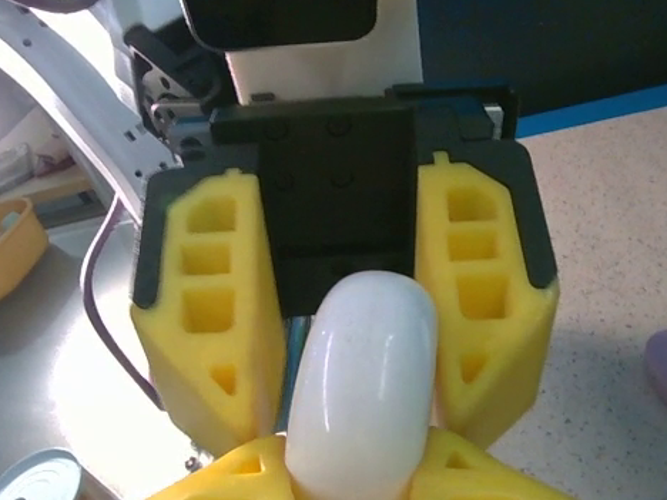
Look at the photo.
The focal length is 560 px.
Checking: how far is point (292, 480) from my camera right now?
3.0 inches

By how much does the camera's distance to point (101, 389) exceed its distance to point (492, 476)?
17.8 inches

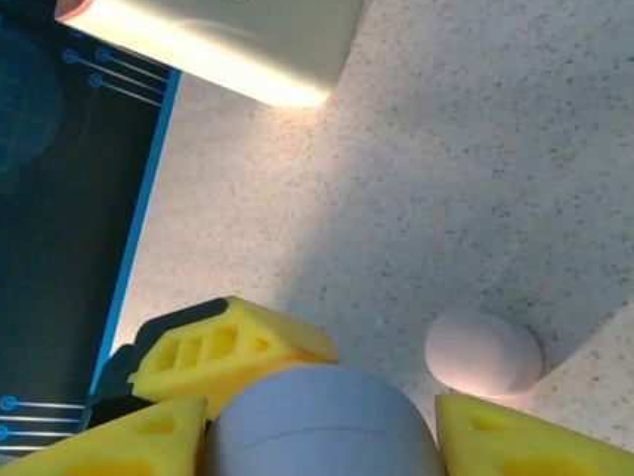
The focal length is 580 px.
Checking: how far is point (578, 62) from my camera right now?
12.1 inches

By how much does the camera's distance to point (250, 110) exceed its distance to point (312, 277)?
5.6 inches

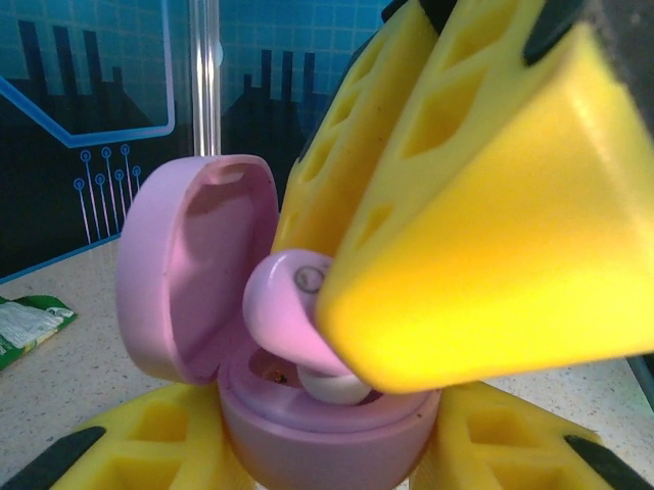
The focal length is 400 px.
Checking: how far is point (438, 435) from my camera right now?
2.5 inches

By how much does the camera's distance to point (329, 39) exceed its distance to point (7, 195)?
6.9 inches

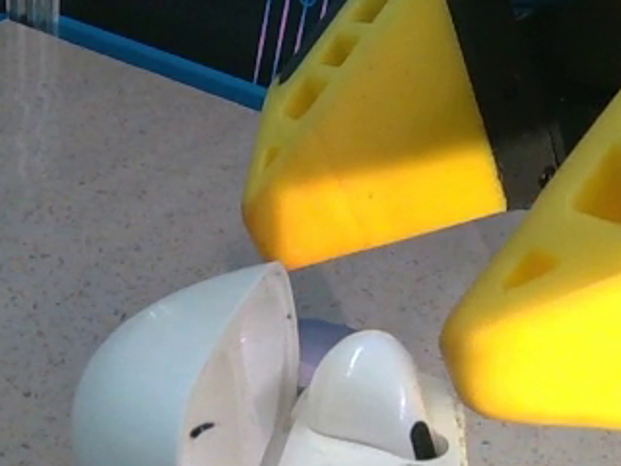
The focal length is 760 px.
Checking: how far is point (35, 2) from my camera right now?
31.3 inches

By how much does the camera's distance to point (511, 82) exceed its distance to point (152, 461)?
3.9 inches

